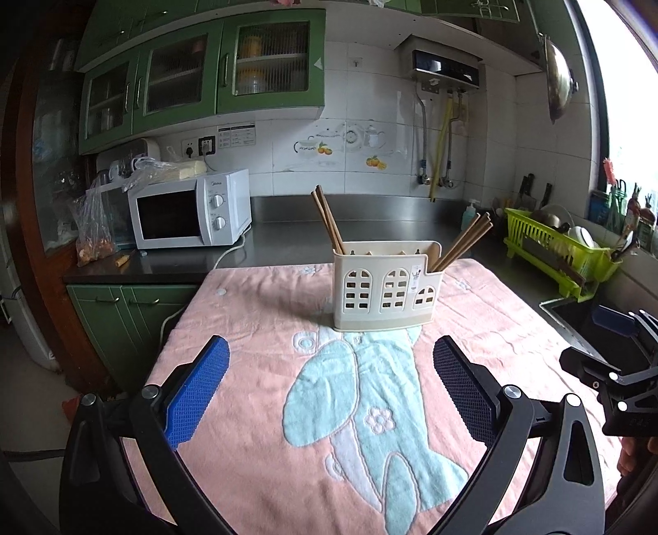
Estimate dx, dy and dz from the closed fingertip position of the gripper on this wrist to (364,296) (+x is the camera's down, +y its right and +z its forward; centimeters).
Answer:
(1.5, 5.4, 27.6)

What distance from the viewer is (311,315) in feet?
1.563

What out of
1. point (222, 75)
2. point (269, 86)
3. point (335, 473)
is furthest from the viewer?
point (269, 86)

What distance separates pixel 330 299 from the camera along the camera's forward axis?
0.525 m

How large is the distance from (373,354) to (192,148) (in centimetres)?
115.1

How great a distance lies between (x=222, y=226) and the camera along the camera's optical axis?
78.8cm

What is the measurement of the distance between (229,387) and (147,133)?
978mm

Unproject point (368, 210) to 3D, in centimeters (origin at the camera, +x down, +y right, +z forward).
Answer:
(-26.3, 17.4, 117.9)

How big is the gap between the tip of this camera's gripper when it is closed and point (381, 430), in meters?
0.217

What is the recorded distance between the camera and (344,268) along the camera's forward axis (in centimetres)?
38.3

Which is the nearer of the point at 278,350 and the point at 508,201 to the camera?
the point at 278,350

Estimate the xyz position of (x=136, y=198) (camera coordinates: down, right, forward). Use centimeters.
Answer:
(-24.6, -71.6, 70.6)

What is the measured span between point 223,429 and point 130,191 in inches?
35.10

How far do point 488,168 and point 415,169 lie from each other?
0.376 metres

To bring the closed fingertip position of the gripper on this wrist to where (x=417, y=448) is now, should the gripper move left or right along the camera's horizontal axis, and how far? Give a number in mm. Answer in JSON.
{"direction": "right", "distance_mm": 101}

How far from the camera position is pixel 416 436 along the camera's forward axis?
0.242m

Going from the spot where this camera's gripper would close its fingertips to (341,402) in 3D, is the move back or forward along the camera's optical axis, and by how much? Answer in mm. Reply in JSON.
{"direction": "forward", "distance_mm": 167}

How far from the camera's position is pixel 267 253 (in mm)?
780

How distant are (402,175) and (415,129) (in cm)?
24.5

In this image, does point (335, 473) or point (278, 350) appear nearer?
point (335, 473)

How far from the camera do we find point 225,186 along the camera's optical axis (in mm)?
734

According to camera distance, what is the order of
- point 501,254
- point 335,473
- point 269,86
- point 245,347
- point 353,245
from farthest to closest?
point 501,254, point 269,86, point 353,245, point 245,347, point 335,473

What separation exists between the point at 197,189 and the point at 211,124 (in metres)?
0.398

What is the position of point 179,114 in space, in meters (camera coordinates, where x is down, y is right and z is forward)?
(-0.522, -0.524, 0.644)

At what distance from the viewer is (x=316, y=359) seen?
0.366 metres

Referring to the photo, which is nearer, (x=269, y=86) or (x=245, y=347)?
(x=245, y=347)

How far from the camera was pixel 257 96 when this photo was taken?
26.15 inches
